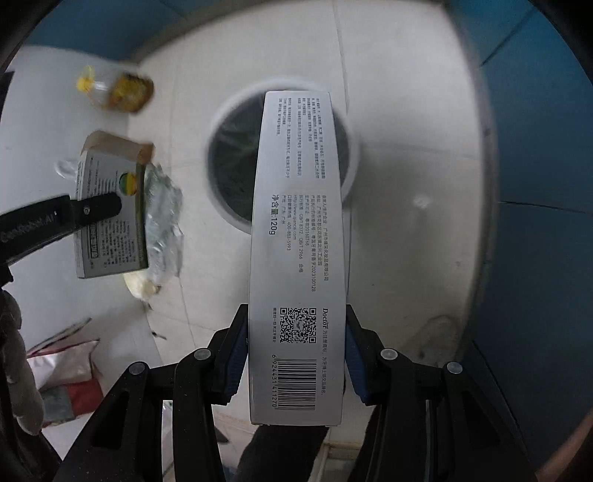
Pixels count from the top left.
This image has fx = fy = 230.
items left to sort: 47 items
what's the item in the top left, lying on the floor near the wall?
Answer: bottle with a yellow cap
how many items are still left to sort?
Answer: 47 items
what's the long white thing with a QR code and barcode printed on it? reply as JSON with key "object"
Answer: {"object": "box"}
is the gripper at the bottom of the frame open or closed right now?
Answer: It's partly closed, with its jaws holding an object between them.
What's the distance from my viewpoint to the point at pixel <226, 111>, in cm? Return JSON.
Answer: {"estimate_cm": 32.7}
Depth ordering question: the spot at <178, 321> in front of the spot at <405, 230> relative to the camera? Return JSON.
Answer: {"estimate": false}
How far away from the viewer does the spot at <485, 240> sit, in cm? Return JSON.
Answer: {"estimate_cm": 42.8}
